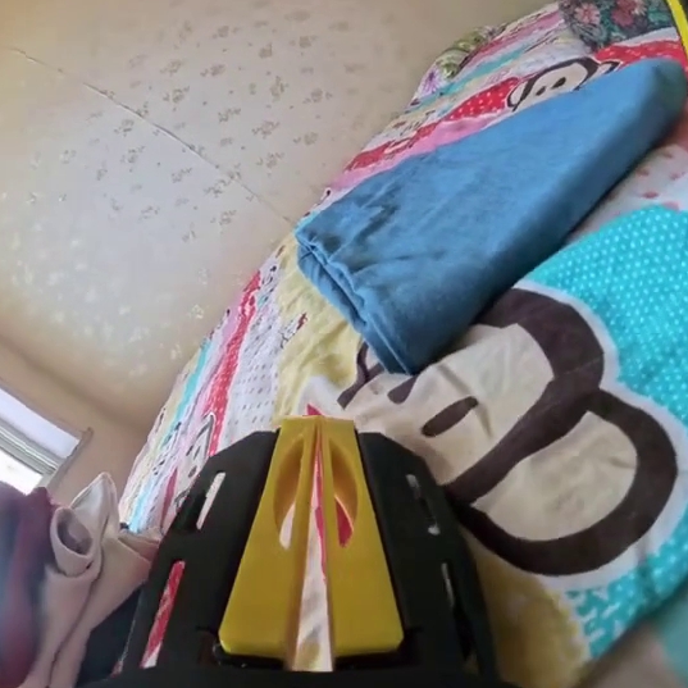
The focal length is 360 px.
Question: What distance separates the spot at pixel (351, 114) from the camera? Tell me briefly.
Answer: Estimated at 1.56 metres.

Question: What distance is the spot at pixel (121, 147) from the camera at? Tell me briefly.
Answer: Somewhere near 1.44 metres.

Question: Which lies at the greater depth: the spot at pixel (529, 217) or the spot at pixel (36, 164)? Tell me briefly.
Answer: The spot at pixel (36, 164), it's more distant.

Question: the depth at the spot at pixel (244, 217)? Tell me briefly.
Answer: It's roughly 1.68 metres from the lens.

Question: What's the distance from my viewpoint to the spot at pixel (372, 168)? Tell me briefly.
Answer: That's 1.21 metres.

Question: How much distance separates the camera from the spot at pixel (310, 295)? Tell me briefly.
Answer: About 0.59 metres.

